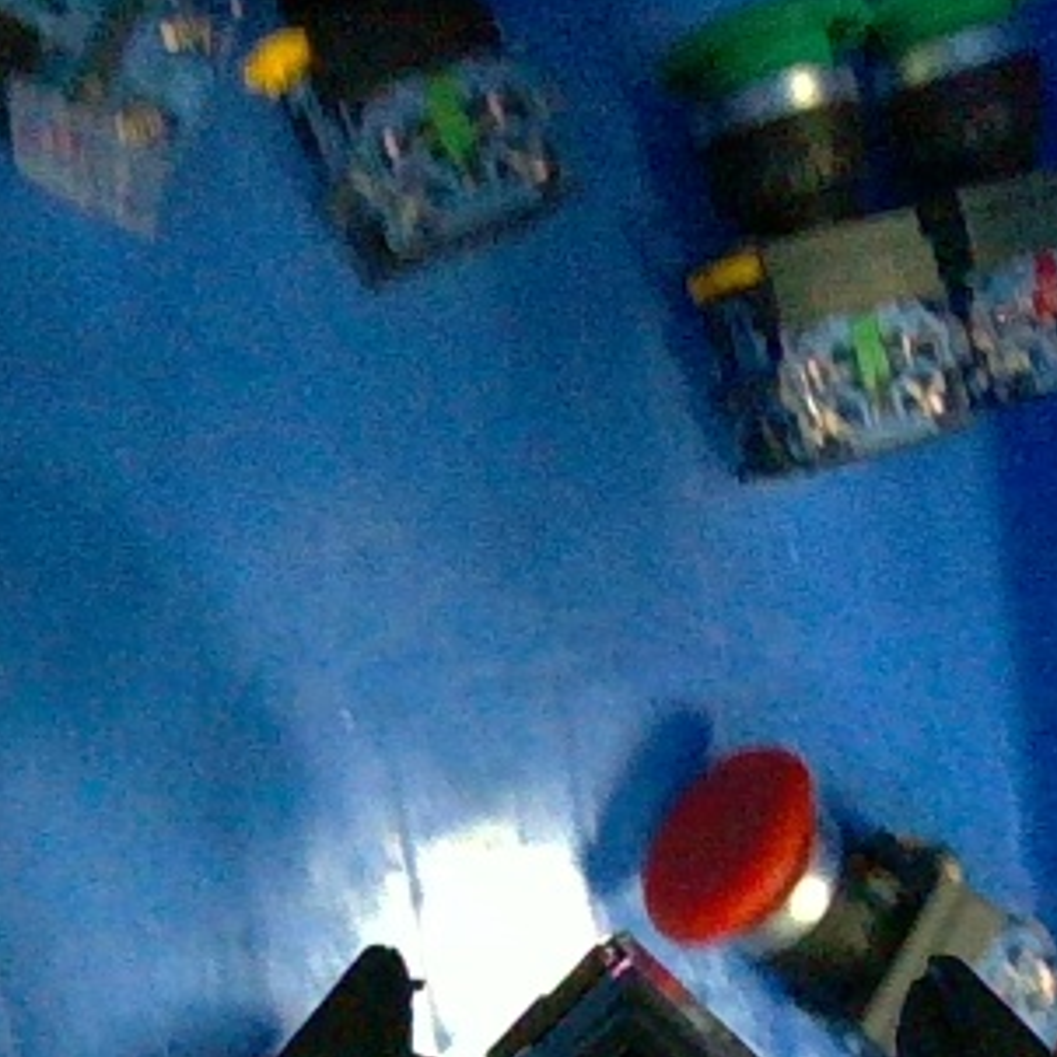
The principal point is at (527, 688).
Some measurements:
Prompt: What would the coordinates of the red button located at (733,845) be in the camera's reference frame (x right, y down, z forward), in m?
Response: (0.031, 0.026, 0.231)

